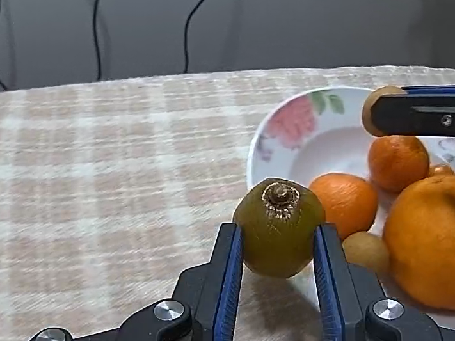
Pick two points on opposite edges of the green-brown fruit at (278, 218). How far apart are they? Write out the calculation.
Real size ≈ 3.1 cm
Endpoints: (259, 273), (291, 182)
Size in pixels = √((291 − 259)² + (273 − 182)²) = 96 px
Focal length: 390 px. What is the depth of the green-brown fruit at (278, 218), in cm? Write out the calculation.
Distance = focal length × real size ÷ size in pixels = 390 × 3.1 ÷ 96 = 12.6 cm
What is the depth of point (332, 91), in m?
0.257
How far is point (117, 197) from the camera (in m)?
0.196
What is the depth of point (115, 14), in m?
0.409
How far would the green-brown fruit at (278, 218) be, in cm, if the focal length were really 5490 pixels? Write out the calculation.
Distance = focal length × real size ÷ size in pixels = 5490 × 3.1 ÷ 96 = 177.3 cm
